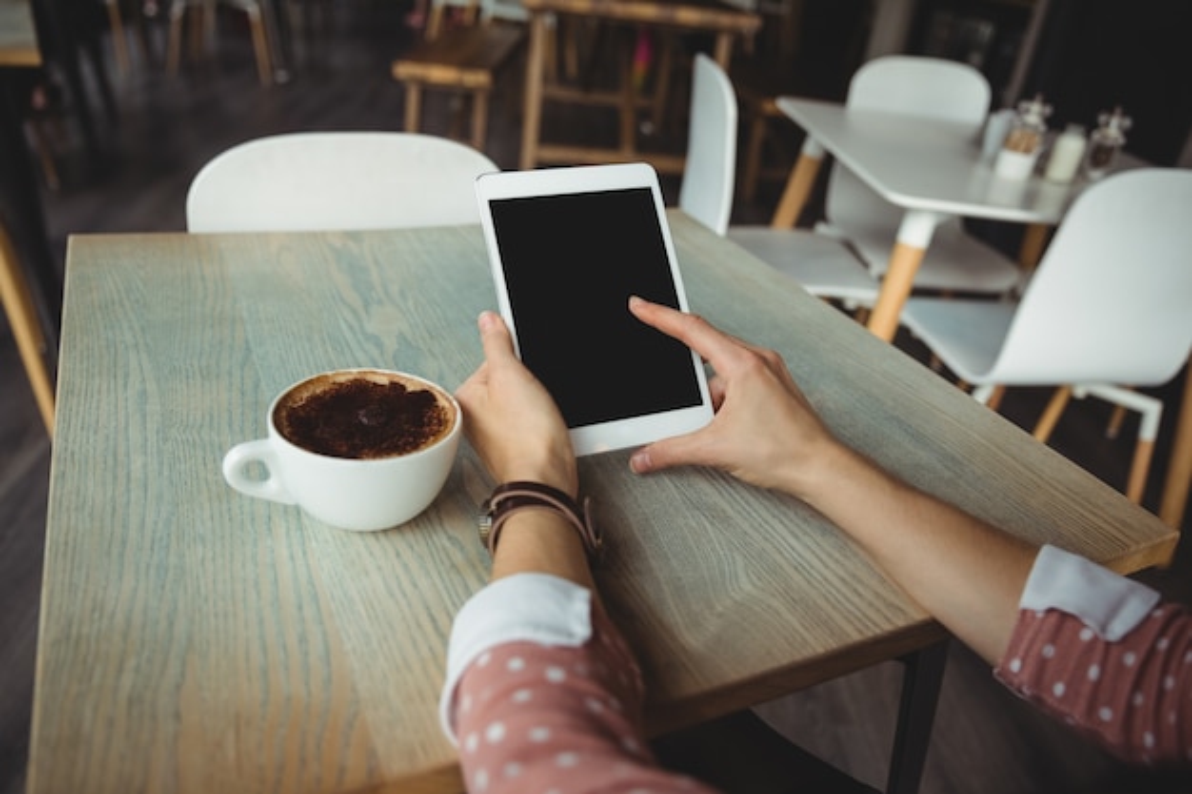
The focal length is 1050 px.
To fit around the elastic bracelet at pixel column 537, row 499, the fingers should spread seven centimetres.
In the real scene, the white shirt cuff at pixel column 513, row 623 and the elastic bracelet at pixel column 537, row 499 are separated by ten centimetres, point to point.
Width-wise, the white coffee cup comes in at nine centimetres.
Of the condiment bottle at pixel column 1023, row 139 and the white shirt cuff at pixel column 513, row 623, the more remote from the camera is the condiment bottle.
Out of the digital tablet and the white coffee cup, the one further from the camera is the digital tablet.
